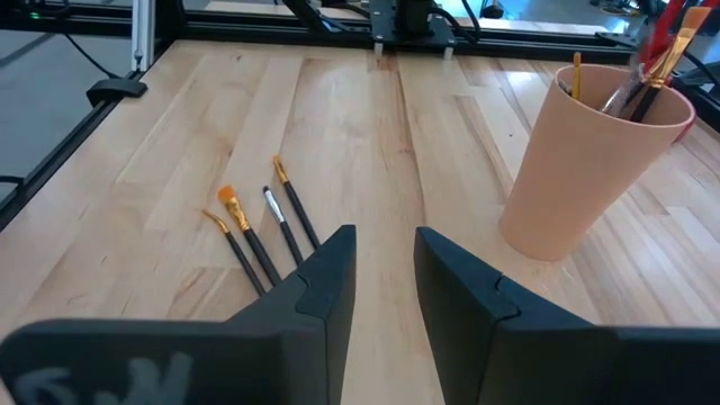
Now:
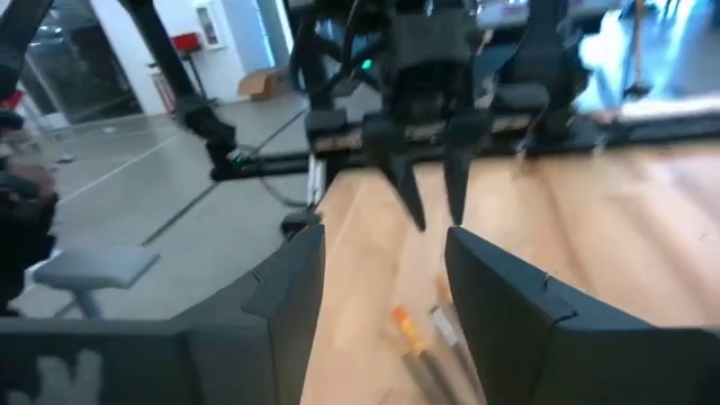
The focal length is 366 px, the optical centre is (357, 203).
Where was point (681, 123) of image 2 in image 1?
[516, 39]
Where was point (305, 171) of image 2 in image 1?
[127, 31]
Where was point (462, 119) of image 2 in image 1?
out of view
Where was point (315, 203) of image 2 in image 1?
[141, 70]
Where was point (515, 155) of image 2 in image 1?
[374, 47]
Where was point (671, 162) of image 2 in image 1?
[499, 72]
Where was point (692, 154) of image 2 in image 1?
[518, 68]
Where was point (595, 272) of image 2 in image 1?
[424, 160]
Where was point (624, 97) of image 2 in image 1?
[482, 16]
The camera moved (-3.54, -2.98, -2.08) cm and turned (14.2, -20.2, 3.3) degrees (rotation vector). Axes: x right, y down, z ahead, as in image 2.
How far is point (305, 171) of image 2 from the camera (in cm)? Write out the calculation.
Match in image 1: (127, 31)
Lens distortion: small
Without the rotation = (127, 31) rotated by (-14.2, 20.2, -3.3) degrees = (284, 155)
Shift in x = 284 - 305 = -21 px
Pixels from centre = 284 - 357 = -73 px
Depth = (focal length * move right - pixels from centre * move ahead) / shift = (366 * (-3.54) - (-73) * (-2.08)) / (-21) = (-1295.64 - 151.84) / (-21) = -1447.48 / (-21) = 68.9 cm
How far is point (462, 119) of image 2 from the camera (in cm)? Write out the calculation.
Match in image 1: out of view, so can't triangulate
Depth ~ 27.0 cm
